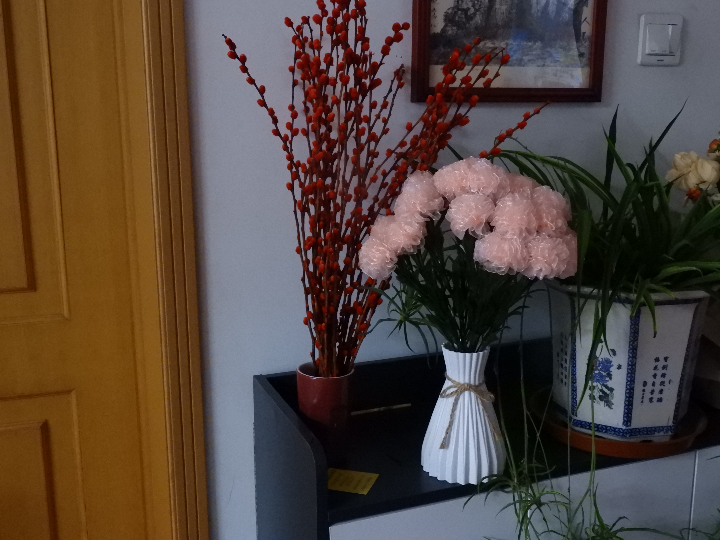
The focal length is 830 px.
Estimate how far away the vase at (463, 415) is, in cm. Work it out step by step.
Edge pixels: (470, 353), (462, 484)
Real size ≈ 17.8 cm
Apparent size = √((470 − 462)² + (484 − 353)²) = 131 px
Depth = focal length × real size ÷ apparent size = 830 × 17.8 ÷ 131 = 112.8 cm
